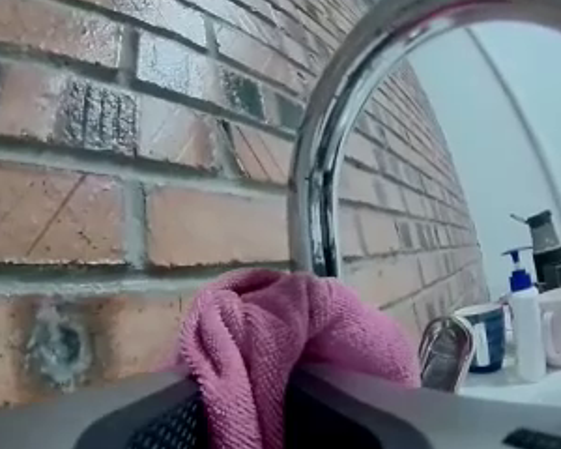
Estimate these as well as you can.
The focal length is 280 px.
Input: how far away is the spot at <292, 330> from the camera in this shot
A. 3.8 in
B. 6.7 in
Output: A. 3.8 in
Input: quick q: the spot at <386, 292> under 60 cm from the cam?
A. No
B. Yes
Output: B. Yes
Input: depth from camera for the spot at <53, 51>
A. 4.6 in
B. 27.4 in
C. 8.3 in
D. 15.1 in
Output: A. 4.6 in
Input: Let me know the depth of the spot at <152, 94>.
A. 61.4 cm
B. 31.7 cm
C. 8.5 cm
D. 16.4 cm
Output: D. 16.4 cm
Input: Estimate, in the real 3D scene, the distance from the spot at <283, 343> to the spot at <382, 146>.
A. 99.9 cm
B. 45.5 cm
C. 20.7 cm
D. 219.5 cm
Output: B. 45.5 cm
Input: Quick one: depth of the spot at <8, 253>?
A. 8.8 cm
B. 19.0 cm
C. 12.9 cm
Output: A. 8.8 cm
